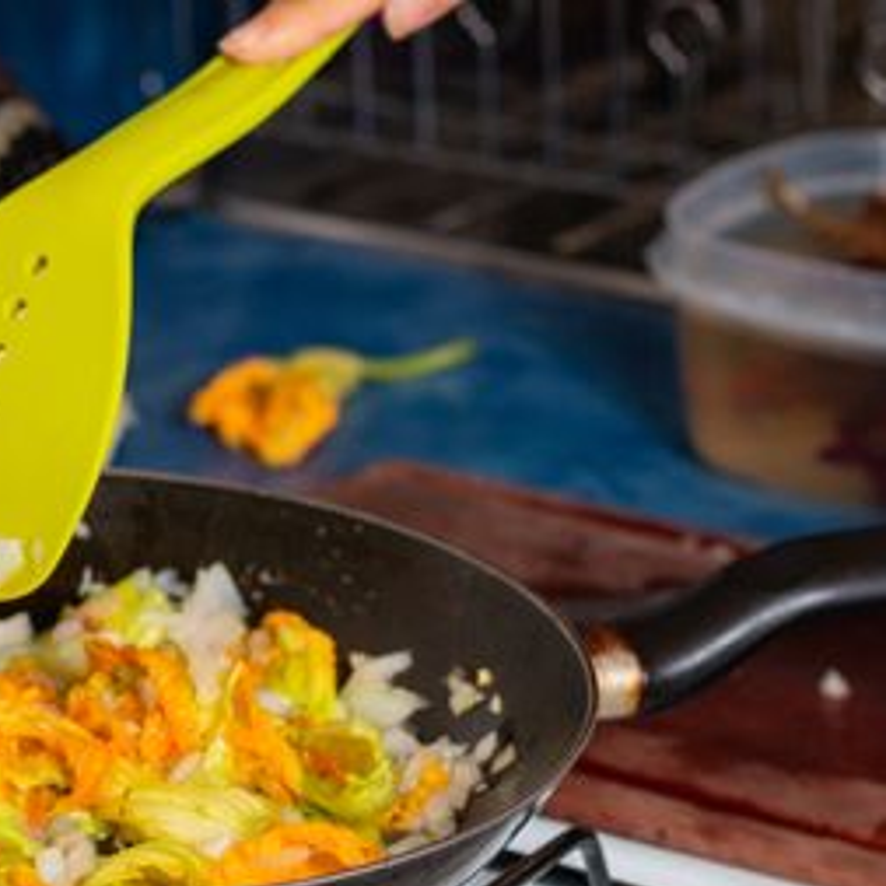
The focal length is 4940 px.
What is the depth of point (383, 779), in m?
1.118
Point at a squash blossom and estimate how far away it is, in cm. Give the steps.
Pixel: (302, 397)
Endpoints: (194, 421), (474, 348)
Size in pixels = √((474 - 194)² + (421 - 348)²) = 289 px
Physical size ≈ 9.1 cm
Distance from the camera = focal length × physical size / size in pixels = 4940 × 9.1 / 289 = 155.6 cm
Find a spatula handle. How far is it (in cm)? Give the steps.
Pixel: (197, 120)
Endpoints: (92, 183), (355, 29)
Size in pixels = √((355 - 92)² + (183 - 29)²) = 305 px
Physical size ≈ 7.0 cm
Distance from the camera = focal length × physical size / size in pixels = 4940 × 7.0 / 305 = 113.4 cm
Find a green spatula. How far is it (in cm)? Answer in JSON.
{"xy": [8, 365], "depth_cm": 114.6}
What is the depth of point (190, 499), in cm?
119.8
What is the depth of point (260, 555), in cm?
119.4
